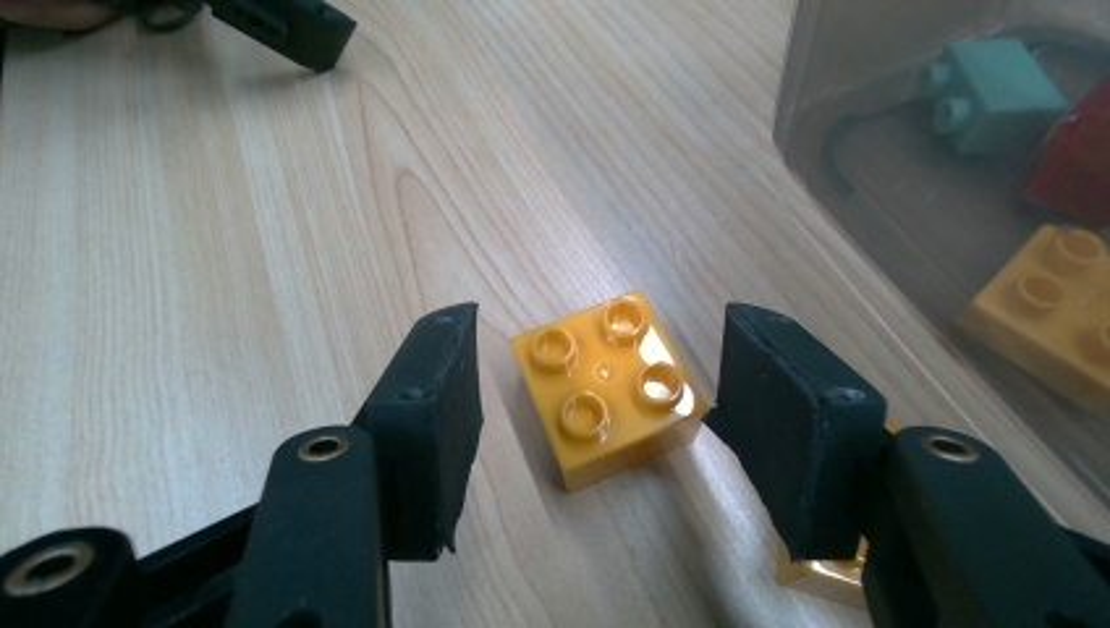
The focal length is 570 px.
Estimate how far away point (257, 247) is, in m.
0.17
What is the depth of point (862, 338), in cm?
13.7
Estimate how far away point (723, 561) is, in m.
0.12
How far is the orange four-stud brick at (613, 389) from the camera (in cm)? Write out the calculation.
Actual size: about 3.5 cm
Endpoints: (583, 309), (642, 463)
Size in pixels = sqrt((642 - 583)^2 + (463 - 309)^2) = 165 px
Depth = focal length * actual size / size in pixels = 570 * 3.5 / 165 = 12.1 cm
